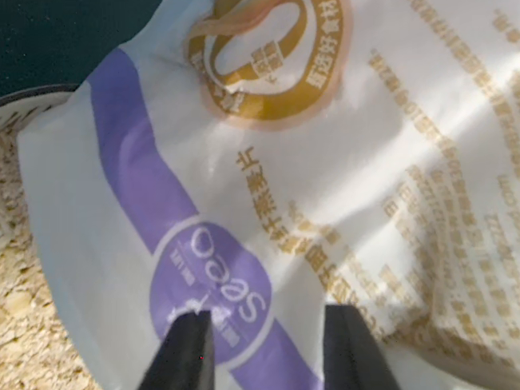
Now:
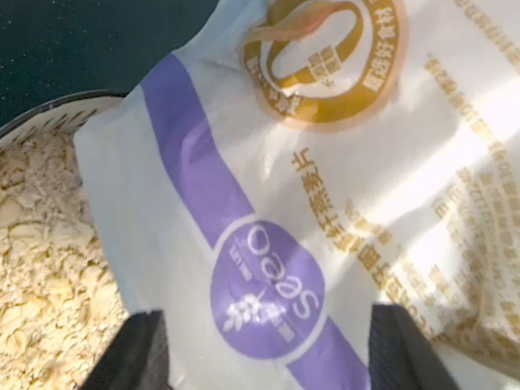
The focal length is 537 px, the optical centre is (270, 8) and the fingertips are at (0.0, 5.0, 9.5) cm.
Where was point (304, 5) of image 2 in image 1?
out of view
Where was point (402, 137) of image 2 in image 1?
[347, 136]
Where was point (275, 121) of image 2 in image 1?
[218, 119]
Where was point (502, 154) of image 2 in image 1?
[451, 151]
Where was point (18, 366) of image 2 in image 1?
out of view
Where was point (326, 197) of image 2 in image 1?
[270, 198]
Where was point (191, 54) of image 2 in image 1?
[138, 48]
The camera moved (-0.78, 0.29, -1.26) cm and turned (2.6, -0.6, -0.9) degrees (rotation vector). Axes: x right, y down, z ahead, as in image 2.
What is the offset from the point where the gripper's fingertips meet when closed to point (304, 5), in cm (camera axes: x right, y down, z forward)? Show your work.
Same point in image 1: out of view, so can't triangulate
Depth ≈ 12.7 cm
Right of the camera = (x - centre x) * depth / focal length = (304 - 270) * 12.7 / 537 = 0.8 cm
Down from the camera = (y - centre y) * depth / focal length = (5 - 8) * 12.7 / 537 = -0.1 cm
From the fingertips = (right, down, depth) - fingertips = (0.8, -0.1, 12.7) - (0.0, 5.0, 9.5) = (0.8, -5.1, 3.2) cm
Between the fingers? no
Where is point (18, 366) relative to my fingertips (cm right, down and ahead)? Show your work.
Same point in image 1: out of view, so can't triangulate
Depth ≈ 15.9 cm
Right of the camera ≈ -7.4 cm
Down from the camera ≈ 9.9 cm
From the fingertips = (right, down, depth) - fingertips = (-7.4, 9.9, 15.9) - (0.0, 5.0, 9.5) = (-7.4, 4.9, 6.4) cm
Between the fingers? no
